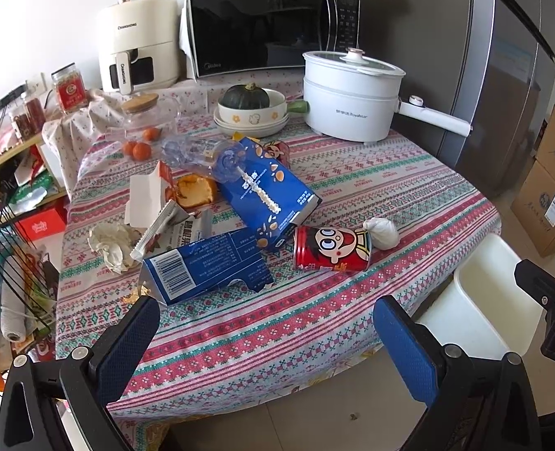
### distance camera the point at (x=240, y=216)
33.7 centimetres.

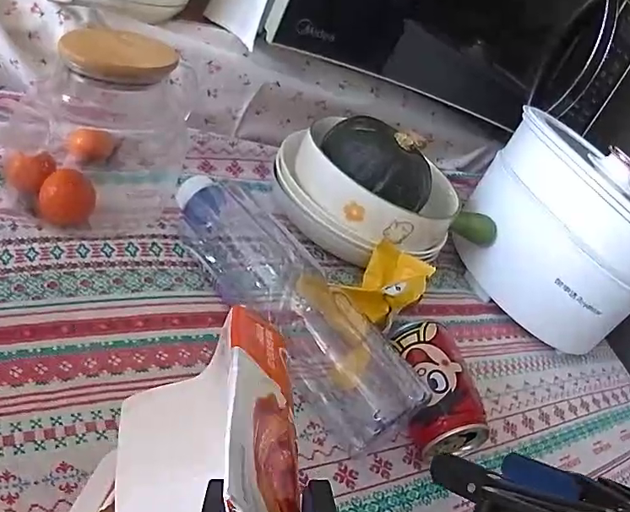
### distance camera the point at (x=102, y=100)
30.3 centimetres.

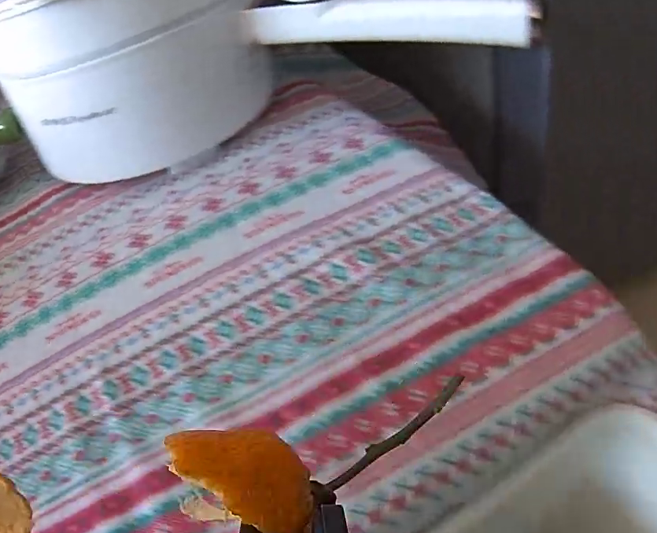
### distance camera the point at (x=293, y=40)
40.5 centimetres.

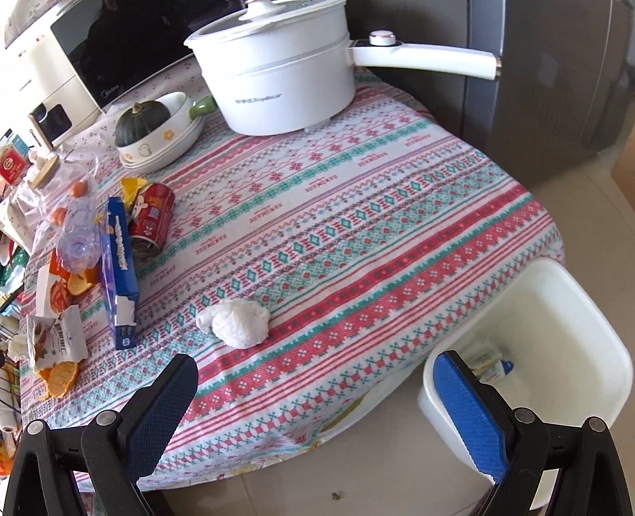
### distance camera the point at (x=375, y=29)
49.7 centimetres.

